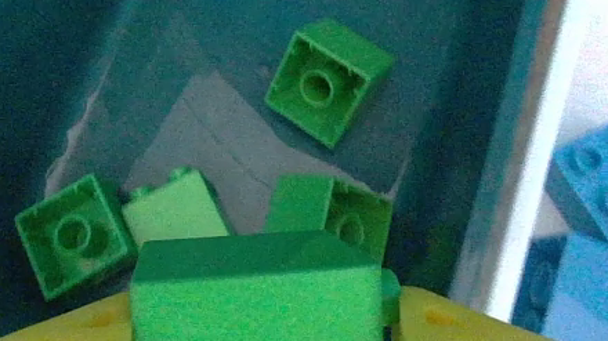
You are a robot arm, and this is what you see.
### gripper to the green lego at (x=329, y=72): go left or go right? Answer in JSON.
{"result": "right"}

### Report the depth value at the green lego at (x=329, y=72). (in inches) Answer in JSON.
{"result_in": 7.6}

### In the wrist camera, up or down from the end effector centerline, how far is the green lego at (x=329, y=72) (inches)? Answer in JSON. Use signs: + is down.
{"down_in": -0.1}

